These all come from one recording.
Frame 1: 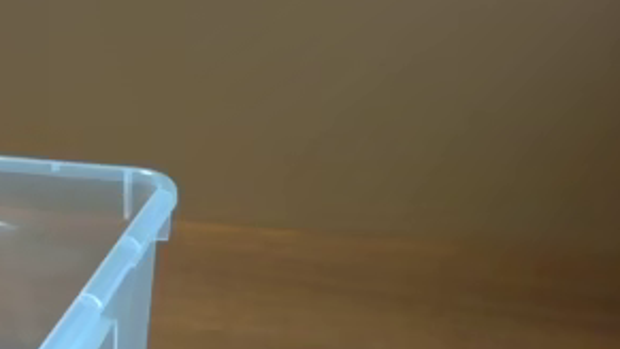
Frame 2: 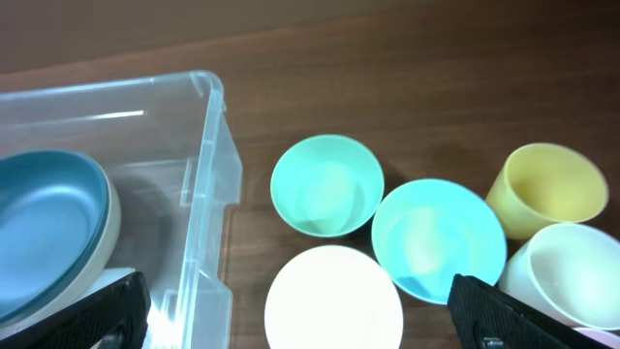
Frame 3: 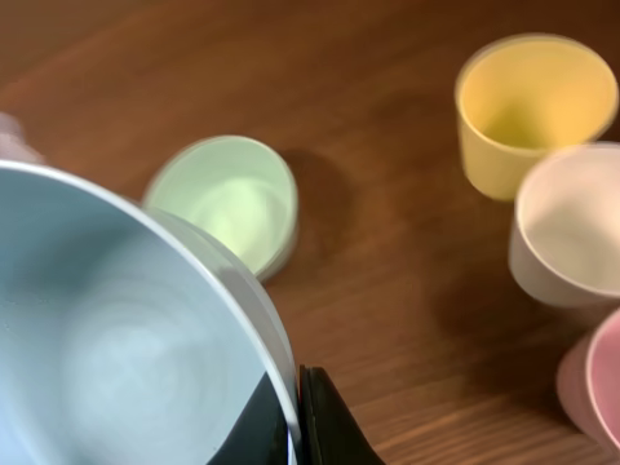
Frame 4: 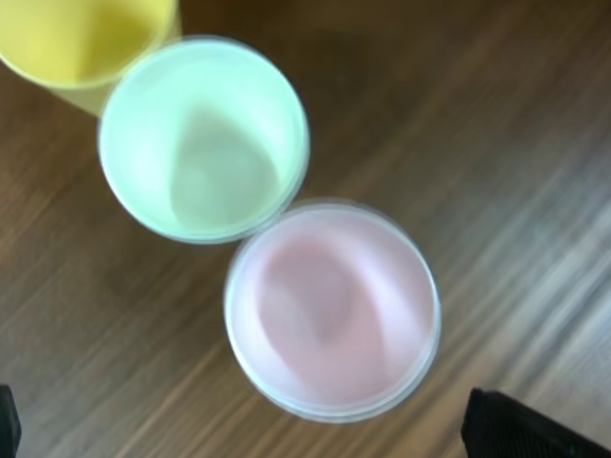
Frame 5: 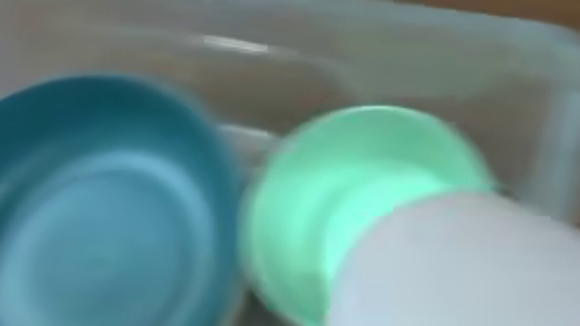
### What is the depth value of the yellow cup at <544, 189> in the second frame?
31.2 cm

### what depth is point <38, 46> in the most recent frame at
42.4 cm

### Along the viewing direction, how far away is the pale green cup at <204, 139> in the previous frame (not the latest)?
25.1 cm

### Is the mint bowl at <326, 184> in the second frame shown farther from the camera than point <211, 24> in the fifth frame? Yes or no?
yes

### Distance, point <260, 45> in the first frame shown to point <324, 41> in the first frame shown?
5.2 cm

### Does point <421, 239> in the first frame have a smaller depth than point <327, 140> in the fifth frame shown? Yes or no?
no

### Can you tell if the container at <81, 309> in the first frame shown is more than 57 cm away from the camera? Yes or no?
no

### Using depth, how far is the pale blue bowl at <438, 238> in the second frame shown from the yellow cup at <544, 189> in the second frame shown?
11.4 cm

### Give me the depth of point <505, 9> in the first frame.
58.1 cm

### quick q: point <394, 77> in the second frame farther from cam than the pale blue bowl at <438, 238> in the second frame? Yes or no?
yes

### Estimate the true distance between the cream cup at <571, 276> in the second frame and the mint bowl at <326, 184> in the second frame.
25.2 cm

